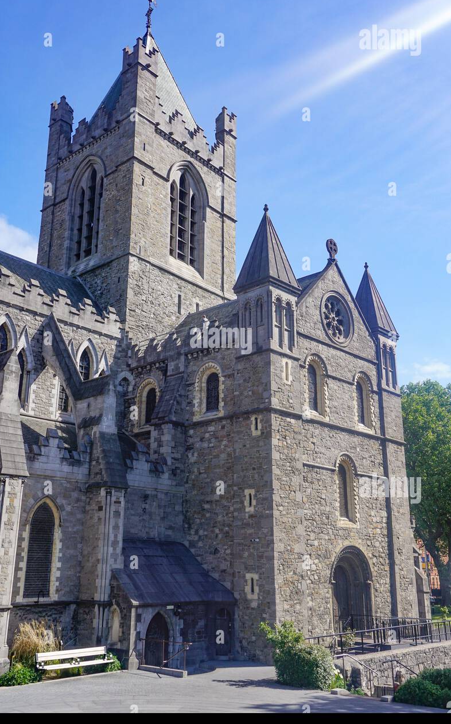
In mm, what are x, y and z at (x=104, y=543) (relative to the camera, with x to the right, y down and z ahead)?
(-4159, 6242, 21402)

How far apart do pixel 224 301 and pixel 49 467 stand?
1975 cm

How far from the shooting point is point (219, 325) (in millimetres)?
27603

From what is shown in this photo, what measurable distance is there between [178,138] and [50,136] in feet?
32.6

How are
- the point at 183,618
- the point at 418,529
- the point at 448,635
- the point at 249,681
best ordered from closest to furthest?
the point at 249,681
the point at 183,618
the point at 448,635
the point at 418,529

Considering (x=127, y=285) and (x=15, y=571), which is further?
(x=127, y=285)

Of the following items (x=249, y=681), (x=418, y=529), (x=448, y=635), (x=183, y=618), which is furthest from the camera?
(x=418, y=529)

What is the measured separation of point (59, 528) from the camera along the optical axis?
21.6m

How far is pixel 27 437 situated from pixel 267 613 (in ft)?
35.5

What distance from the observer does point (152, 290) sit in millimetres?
33933

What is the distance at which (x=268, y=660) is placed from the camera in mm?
21154

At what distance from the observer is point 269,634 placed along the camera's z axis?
63.6 feet

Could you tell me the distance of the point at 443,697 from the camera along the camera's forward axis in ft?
51.9

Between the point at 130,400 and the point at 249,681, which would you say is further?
the point at 130,400

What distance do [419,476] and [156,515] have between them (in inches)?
914

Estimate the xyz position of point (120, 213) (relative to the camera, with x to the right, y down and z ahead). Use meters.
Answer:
(-5.82, -8.22, 34.48)

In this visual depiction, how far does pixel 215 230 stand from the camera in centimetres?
3958

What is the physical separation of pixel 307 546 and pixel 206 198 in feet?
77.3

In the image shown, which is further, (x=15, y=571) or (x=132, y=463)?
(x=132, y=463)

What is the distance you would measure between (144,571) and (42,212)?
26389 millimetres

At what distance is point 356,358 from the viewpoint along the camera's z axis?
100 ft

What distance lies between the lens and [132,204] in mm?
33984

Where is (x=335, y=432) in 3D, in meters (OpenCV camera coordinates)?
(4.91, 3.14, 27.74)
